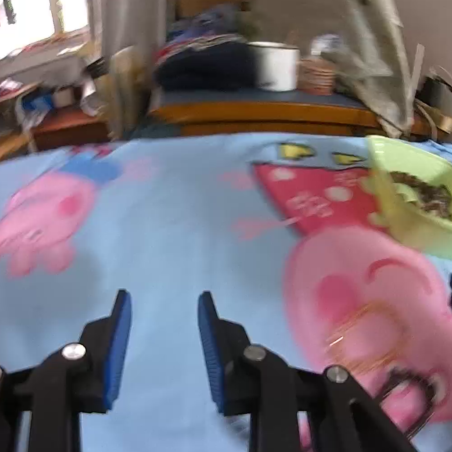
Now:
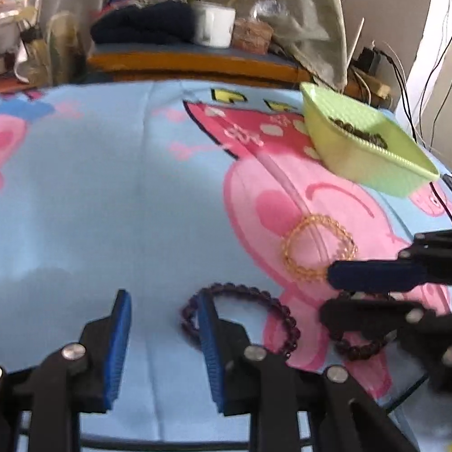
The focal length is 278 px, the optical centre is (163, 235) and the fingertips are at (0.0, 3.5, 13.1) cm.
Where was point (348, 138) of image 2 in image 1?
[414, 213]
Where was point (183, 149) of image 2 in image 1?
[251, 226]
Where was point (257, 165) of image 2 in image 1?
[322, 243]
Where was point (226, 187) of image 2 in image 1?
[289, 271]
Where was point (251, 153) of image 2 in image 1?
[316, 228]
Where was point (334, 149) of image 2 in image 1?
[399, 220]
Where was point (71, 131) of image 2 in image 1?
[139, 198]
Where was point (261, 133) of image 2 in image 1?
[327, 199]
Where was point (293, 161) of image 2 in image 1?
[358, 235]
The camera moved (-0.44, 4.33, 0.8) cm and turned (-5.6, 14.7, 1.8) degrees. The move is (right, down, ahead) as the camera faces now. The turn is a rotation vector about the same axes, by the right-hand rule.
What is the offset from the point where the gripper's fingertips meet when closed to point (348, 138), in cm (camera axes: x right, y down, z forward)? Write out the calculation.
In image 1: (414, 213)
Lens distortion: too large to triangulate
Depth ≈ 19.7 cm
Right of the camera ≈ 16.6 cm
Down from the camera ≈ -8.6 cm
From the fingertips = (right, down, depth) - fingertips = (16.6, -8.6, 19.7) - (0.0, 3.5, 13.1) = (16.6, -12.1, 6.6) cm
Between the fingers? no
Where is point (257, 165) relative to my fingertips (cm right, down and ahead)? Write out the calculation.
In image 1: (322, 243)
Lens distortion: too large to triangulate
Depth ≈ 23.3 cm
Right of the camera ≈ 8.5 cm
Down from the camera ≈ -6.3 cm
From the fingertips = (right, down, depth) - fingertips = (8.5, -6.3, 23.3) - (0.0, 3.5, 13.1) = (8.5, -9.8, 10.2) cm
Between the fingers? no
